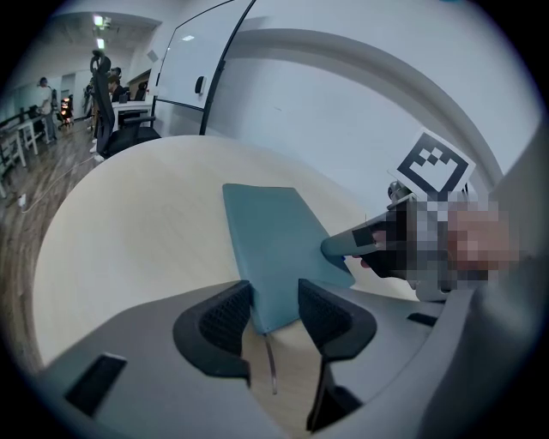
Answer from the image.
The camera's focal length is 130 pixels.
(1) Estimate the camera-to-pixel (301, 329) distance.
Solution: Roughly 116 millimetres.
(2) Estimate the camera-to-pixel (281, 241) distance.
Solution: Roughly 142 millimetres.
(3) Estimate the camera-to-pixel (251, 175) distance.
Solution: Roughly 326 millimetres.
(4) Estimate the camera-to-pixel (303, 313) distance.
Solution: Roughly 87 millimetres.
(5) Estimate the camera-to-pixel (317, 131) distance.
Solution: Roughly 674 millimetres.
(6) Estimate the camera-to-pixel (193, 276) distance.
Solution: Roughly 112 millimetres.
